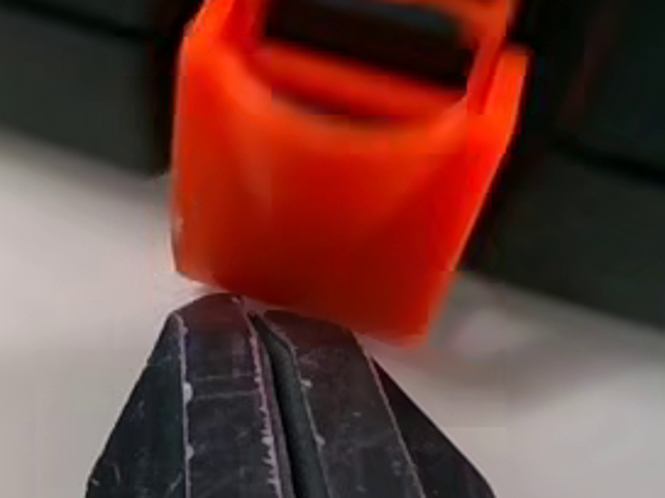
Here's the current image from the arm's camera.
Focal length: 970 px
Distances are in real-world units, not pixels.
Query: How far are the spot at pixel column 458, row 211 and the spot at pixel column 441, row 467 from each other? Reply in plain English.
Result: The vector from the spot at pixel column 458, row 211 to the spot at pixel column 441, row 467 has a length of 2.4 centimeters.
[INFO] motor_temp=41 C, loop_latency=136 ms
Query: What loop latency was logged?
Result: The logged loop latency was 136 ms.
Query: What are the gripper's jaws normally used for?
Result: Grasping and holding objects.
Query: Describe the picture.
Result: A close-up shows the scuffed black tips of a gripper near a blurry, bright orange part with a dark opening, with dark shapes behind it and a pale surface below.
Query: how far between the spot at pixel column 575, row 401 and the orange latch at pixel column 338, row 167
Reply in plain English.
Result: The straight-line distance between the spot at pixel column 575, row 401 and the orange latch at pixel column 338, row 167 is 4.5 centimeters.
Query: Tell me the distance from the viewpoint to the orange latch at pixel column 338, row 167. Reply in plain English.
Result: The camera depth at the orange latch at pixel column 338, row 167 is 8.0 centimeters.
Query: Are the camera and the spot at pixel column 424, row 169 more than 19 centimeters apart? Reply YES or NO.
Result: NO
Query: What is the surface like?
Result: It is a plain, pale, whitish surface.
